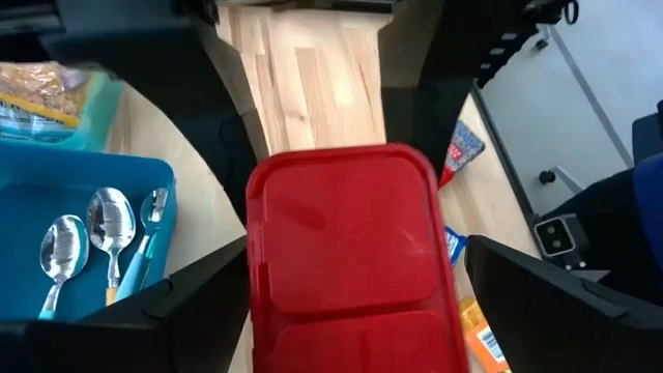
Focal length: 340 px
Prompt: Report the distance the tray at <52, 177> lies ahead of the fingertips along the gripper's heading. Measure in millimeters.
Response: 213 millimeters

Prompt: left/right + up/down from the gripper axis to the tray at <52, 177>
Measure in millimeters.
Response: left: 289 millimeters and down: 45 millimeters

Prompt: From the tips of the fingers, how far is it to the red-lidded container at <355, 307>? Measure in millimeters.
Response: 40 millimeters

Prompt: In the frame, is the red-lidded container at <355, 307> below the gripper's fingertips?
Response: yes

